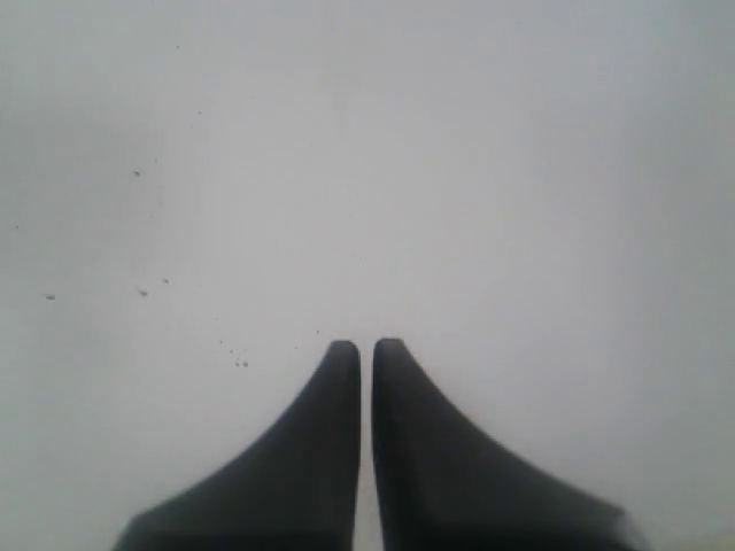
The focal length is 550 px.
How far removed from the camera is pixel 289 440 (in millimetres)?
74

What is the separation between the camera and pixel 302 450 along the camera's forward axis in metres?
0.07

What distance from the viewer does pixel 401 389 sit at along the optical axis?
92 mm

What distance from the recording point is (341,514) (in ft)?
0.18

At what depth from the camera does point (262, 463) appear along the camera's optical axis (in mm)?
67

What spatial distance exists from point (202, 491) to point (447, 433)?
0.03 metres

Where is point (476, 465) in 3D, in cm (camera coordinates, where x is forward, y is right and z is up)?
(6.8, 1.4, -2.6)

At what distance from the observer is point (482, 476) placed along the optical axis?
66mm

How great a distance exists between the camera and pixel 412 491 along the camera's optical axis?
63 millimetres

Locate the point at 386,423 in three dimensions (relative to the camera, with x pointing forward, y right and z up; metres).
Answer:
(0.084, 0.004, -0.026)

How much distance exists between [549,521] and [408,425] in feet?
0.10

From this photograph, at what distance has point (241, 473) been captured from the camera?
0.211ft

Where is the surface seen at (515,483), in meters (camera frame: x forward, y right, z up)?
(0.064, 0.018, -0.027)

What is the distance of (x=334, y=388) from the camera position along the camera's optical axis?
3.59 inches

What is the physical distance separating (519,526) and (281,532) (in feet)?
0.07
